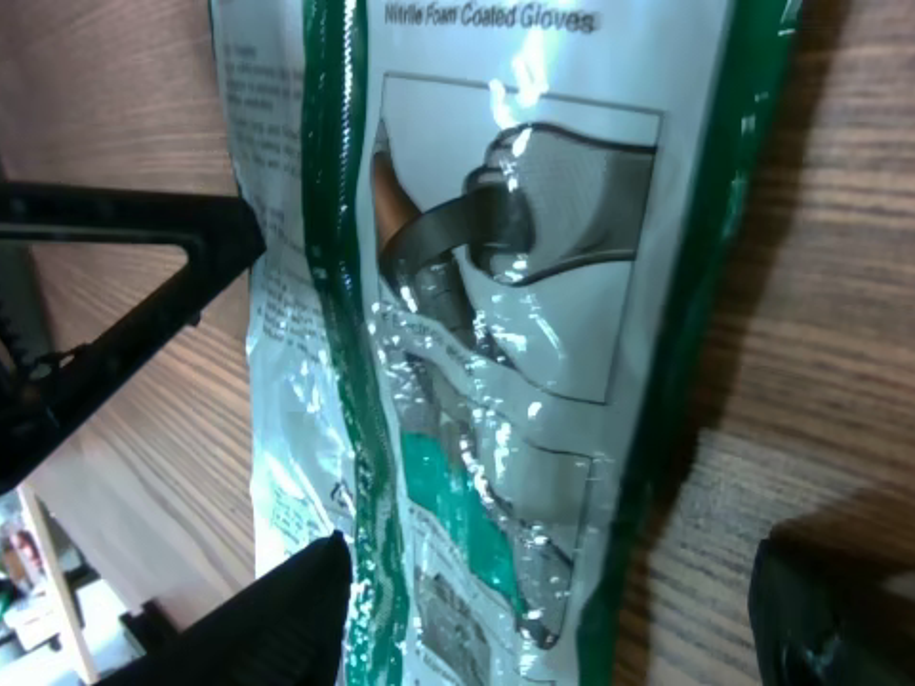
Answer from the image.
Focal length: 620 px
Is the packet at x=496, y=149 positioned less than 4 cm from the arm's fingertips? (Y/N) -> N
